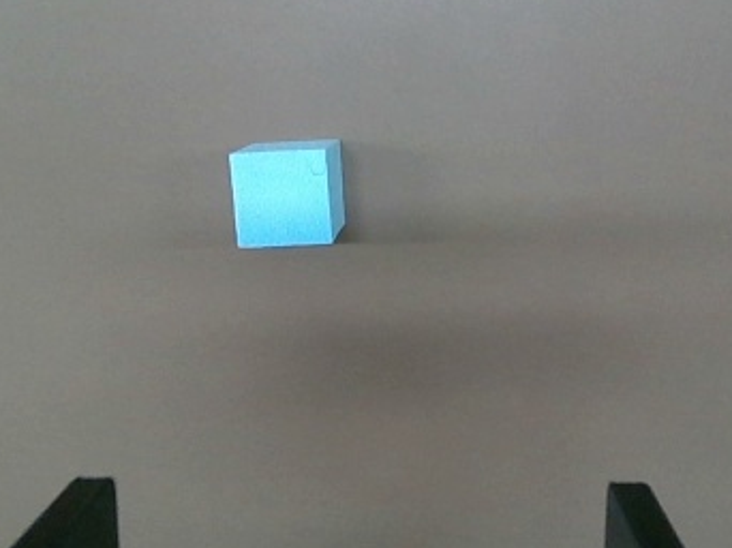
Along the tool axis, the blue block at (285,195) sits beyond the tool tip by 36 centimetres.
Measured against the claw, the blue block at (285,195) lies left.
